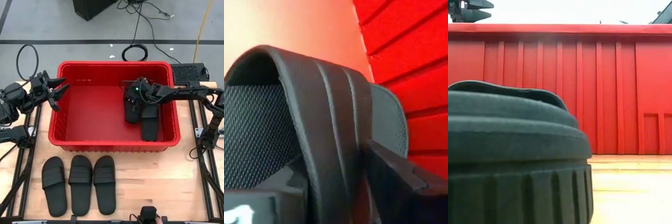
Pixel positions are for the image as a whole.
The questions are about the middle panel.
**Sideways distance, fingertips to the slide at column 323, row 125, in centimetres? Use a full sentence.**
The side-to-side move that centers the gripper on the slide at column 323, row 125 is 1.1 cm to the left.

